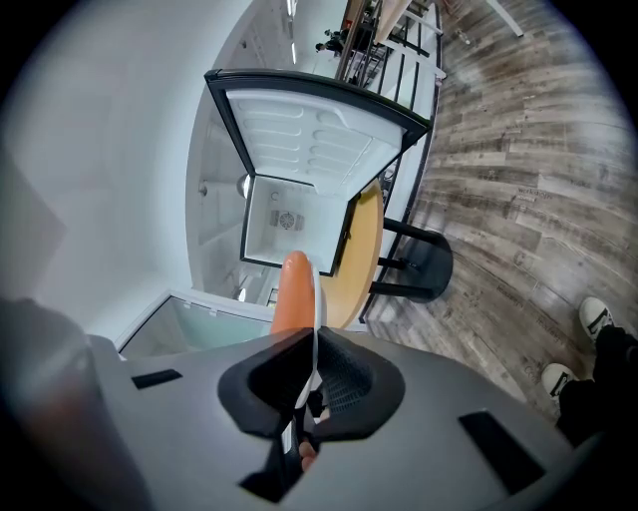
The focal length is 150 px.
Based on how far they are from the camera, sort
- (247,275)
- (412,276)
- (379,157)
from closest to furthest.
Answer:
(379,157)
(412,276)
(247,275)

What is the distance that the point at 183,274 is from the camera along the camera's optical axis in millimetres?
1415

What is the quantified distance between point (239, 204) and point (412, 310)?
3952mm

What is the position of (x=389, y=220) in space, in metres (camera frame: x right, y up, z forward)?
(0.448, 0.205, 0.881)

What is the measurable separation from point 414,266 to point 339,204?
87.3 centimetres

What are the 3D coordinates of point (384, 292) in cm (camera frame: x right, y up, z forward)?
(39.9, -24.2, 84.5)

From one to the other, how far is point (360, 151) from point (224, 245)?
12.777 feet

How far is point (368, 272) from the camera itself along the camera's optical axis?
459mm

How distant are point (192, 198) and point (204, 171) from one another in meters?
1.764

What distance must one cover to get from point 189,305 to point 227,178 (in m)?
2.845

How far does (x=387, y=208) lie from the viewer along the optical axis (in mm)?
1567

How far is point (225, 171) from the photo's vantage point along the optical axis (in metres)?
2.830

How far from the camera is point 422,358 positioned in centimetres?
5.6

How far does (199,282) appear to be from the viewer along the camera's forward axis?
162.8 cm

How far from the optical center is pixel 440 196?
3.040 ft

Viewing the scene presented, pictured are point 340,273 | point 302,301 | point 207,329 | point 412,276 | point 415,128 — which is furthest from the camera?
point 207,329

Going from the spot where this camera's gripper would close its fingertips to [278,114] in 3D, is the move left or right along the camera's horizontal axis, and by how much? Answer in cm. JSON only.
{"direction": "left", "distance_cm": 8.0}

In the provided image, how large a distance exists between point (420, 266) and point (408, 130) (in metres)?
1.094

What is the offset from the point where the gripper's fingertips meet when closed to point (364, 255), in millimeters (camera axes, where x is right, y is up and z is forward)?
(168, 42, 400)

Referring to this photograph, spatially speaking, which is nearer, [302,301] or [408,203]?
[302,301]

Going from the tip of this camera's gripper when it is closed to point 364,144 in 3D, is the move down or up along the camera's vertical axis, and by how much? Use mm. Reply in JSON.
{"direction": "up", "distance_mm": 315}

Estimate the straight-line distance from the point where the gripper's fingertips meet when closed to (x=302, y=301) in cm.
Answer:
2.2

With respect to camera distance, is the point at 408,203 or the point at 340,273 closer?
the point at 340,273

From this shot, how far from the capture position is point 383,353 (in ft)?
0.218

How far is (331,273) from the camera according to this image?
73.1 cm

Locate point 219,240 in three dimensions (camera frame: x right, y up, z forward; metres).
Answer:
(-2.330, 0.301, 3.204)

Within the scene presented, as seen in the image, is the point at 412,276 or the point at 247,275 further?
the point at 247,275
